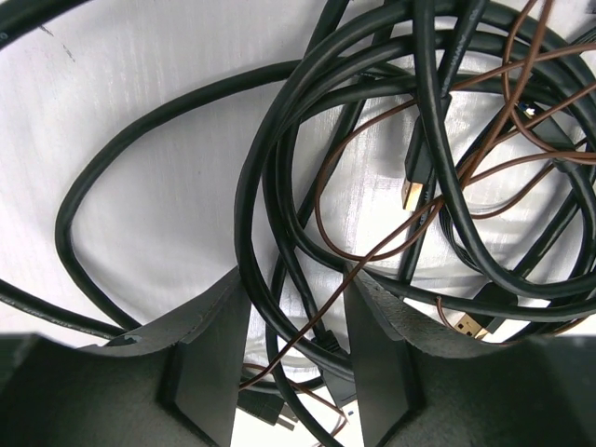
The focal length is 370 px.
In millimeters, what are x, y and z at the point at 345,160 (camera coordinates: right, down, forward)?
(20, -27, 132)

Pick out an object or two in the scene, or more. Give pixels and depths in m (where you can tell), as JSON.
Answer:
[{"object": "thin brown wire", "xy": [366, 258]}, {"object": "gold-tipped plug", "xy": [410, 191], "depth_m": 0.125}]

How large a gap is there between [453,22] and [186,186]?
0.105m

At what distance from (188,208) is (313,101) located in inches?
2.42

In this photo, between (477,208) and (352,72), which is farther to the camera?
(477,208)

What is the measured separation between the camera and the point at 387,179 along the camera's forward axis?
135mm

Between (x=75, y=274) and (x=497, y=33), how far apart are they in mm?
168

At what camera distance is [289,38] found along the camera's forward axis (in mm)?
114

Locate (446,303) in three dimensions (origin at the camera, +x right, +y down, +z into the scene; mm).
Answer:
(65, 29, 151)

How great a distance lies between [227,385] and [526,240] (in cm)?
13.1

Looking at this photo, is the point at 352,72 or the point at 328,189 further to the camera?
the point at 328,189

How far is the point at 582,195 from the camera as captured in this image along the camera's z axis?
0.435ft

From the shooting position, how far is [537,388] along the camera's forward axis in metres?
0.033

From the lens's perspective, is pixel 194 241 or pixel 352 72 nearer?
pixel 352 72

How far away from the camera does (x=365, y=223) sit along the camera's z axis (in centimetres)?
14.3

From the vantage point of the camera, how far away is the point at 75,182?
128mm

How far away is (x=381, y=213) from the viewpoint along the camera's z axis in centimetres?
14.1

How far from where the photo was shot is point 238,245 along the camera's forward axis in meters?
0.119
